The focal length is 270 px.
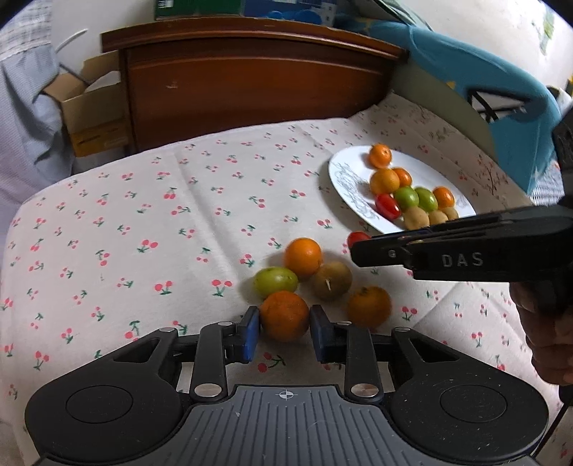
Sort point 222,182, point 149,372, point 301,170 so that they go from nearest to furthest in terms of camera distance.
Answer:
point 149,372 < point 222,182 < point 301,170

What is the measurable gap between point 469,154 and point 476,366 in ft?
1.267

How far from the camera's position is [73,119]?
33.6cm

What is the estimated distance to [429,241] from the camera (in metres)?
0.118

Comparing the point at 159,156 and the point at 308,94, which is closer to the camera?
the point at 159,156

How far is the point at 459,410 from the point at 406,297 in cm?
17.2

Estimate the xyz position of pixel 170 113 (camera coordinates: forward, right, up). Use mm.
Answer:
(327, -170, 194)

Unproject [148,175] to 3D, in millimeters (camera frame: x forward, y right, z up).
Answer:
(259, -153, 79)

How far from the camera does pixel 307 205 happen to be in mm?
265

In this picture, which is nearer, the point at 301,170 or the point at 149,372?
the point at 149,372

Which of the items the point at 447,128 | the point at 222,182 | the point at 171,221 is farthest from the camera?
the point at 447,128

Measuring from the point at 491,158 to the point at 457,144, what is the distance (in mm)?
62

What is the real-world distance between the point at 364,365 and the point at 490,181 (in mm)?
386

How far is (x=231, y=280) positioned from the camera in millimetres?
194

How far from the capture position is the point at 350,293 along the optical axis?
202 millimetres

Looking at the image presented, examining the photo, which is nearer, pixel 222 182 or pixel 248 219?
pixel 248 219

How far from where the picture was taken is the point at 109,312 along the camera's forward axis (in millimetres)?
158

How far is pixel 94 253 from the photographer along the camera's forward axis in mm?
187

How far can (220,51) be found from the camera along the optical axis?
0.285 m

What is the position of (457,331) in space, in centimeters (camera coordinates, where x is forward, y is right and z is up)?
(18.7, 14.6, -7.1)

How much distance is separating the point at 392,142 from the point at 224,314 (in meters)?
0.389

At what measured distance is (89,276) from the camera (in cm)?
17.2

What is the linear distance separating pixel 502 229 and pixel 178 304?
0.199 m
